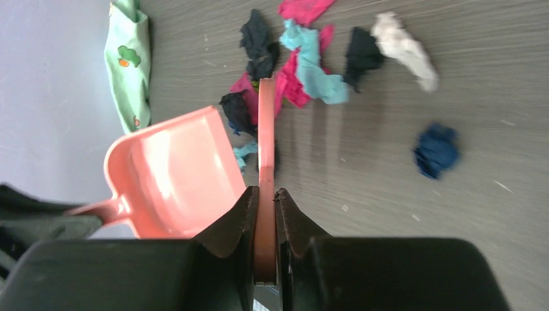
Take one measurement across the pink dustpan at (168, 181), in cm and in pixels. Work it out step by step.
Physical span ≈ 16.2 cm
Opposite edges: (84, 213), (234, 158)
Span in the image = sqrt((234 - 84)^2 + (213 - 158)^2) = 160 px
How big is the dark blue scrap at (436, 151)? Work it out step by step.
Physical span ≈ 4.6 cm
Opposite edges: (428, 176), (446, 127)
Span in the image = sqrt((446 - 428)^2 + (176 - 127)^2) = 52 px
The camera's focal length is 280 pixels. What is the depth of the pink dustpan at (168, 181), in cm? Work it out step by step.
Distance from the camera = focal length * physical span / span in the image = 280 * 16.2 / 160 = 28.4 cm
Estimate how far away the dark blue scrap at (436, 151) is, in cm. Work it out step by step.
Distance from the camera = focal length * physical span / span in the image = 280 * 4.6 / 52 = 24.8 cm
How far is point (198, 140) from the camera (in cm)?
28.0
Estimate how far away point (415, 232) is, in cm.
27.5
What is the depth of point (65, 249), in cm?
3.3
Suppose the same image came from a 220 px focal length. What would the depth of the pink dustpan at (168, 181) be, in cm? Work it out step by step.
Distance from the camera = focal length * physical span / span in the image = 220 * 16.2 / 160 = 22.3 cm
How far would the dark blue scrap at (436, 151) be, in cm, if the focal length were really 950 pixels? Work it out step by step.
Distance from the camera = focal length * physical span / span in the image = 950 * 4.6 / 52 = 84.0 cm
